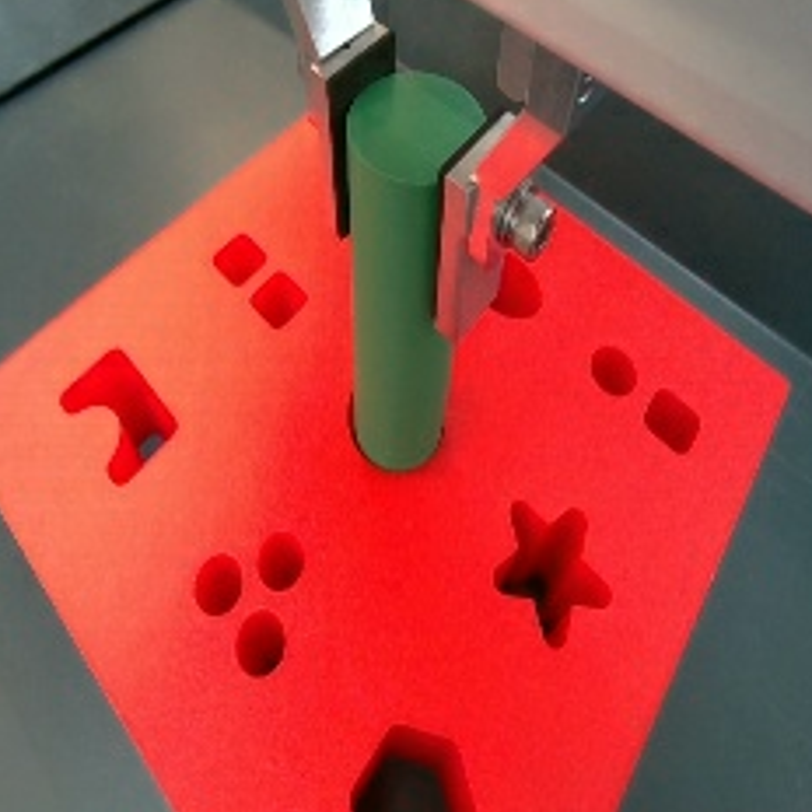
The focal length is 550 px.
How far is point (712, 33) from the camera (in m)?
0.064
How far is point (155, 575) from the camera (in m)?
0.172
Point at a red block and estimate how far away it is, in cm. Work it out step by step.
Position in the image: (271, 614)
Edge pixels: (9, 361), (685, 641)
Size in pixels = sqrt((685 - 9)**2 + (641 - 361)**2) = 732 px
Actual size ~ 24.8 cm
Depth = focal length * actual size / size in pixels = 550 * 24.8 / 732 = 18.6 cm
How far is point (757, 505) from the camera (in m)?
0.246
